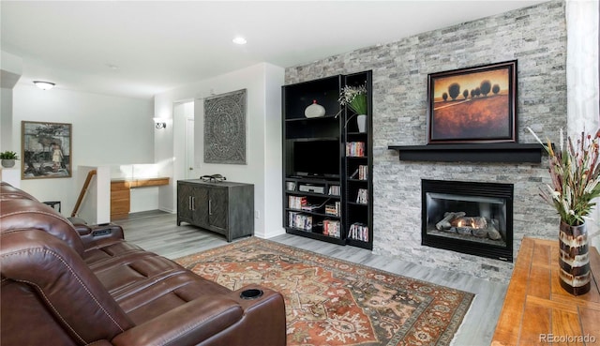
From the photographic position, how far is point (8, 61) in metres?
4.07

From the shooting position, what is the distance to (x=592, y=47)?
7.43 feet

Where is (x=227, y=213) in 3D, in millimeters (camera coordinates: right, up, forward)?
(-1024, -568, 4371)

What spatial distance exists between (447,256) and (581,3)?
2.44m

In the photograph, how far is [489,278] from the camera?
304 cm

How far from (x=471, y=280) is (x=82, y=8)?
452 cm

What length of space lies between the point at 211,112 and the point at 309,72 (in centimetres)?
192

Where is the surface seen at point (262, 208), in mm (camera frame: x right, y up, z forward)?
(-548, -527, 4590)

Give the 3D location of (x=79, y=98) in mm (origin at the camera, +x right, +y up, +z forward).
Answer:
(-4504, 1511, 6328)

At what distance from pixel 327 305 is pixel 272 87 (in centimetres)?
325

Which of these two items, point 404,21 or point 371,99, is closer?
point 404,21

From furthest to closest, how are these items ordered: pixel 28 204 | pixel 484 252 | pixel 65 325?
pixel 484 252
pixel 28 204
pixel 65 325

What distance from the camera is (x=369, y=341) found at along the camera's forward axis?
200cm

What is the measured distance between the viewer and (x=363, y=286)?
2.84 meters

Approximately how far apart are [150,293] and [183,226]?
12.8 ft

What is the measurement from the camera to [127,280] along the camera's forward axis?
1784 mm

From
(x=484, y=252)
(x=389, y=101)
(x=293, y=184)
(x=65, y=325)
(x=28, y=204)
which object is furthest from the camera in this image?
(x=293, y=184)

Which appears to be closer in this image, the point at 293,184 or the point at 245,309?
the point at 245,309

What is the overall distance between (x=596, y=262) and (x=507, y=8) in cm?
234

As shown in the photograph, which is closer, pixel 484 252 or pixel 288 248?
pixel 484 252

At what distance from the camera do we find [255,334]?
1.30 meters

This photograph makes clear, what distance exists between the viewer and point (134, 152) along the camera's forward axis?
715 centimetres

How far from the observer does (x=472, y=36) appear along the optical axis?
3100 millimetres
